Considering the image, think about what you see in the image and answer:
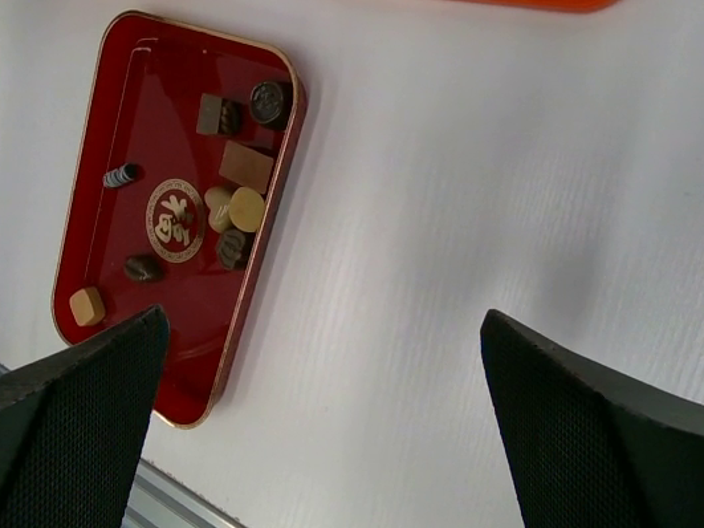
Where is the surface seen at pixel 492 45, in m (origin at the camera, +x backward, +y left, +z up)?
(-0.240, -0.065, 0.101)

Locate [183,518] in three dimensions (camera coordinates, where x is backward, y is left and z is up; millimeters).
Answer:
(-360, 119, -178)

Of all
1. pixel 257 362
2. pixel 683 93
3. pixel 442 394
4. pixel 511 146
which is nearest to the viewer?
pixel 683 93

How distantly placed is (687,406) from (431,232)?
0.181 m

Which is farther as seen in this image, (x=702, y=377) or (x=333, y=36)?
(x=333, y=36)

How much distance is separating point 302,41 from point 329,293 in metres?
0.141

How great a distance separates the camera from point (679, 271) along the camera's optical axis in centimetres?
21.4

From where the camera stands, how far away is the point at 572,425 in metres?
0.097

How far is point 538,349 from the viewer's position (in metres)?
0.113

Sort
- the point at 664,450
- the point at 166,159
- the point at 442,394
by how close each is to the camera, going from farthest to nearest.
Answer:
the point at 166,159, the point at 442,394, the point at 664,450

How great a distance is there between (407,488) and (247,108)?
231 millimetres

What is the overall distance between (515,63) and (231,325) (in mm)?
203

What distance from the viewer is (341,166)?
28.1cm

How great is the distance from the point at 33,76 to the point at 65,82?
0.044m

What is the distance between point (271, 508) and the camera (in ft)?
1.058

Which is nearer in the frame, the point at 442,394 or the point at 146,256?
the point at 442,394

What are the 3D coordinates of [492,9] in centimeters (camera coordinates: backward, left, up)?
(-23.9, -6.5, 11.7)

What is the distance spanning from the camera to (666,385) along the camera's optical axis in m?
0.220

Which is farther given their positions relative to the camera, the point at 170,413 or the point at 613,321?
the point at 170,413

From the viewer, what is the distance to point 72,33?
0.377 metres

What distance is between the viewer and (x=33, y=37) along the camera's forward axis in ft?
1.311

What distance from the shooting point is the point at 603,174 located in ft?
0.734

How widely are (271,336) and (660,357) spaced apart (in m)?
0.200
